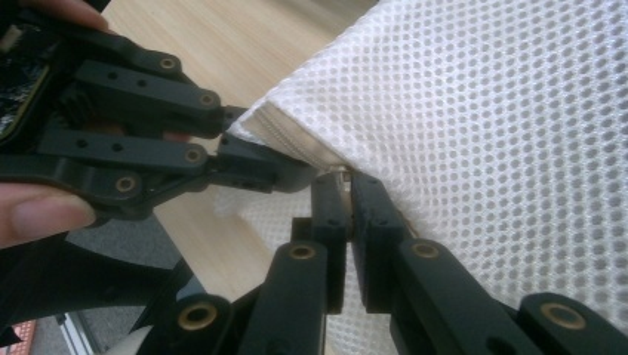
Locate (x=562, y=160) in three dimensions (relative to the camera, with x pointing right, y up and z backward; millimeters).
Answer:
(75, 5, -96)

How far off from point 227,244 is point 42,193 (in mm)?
133

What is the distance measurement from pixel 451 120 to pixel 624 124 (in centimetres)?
5.6

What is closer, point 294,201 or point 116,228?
point 294,201

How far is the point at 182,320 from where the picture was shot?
0.05 meters

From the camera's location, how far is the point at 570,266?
0.301 ft

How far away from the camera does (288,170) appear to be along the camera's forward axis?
0.440ft

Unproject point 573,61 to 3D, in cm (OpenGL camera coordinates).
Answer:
(9.1, 4.0, -11.1)

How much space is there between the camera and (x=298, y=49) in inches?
8.97

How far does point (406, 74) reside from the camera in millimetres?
109

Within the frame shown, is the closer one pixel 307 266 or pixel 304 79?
pixel 307 266

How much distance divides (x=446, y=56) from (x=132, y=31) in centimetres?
30.0

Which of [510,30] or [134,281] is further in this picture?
[134,281]

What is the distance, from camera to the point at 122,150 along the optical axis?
0.10m

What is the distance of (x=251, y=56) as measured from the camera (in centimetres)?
24.1

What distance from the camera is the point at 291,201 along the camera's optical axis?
0.19m

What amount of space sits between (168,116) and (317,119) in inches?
2.32

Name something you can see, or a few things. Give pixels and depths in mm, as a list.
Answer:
- bag [482,148]: 101 mm
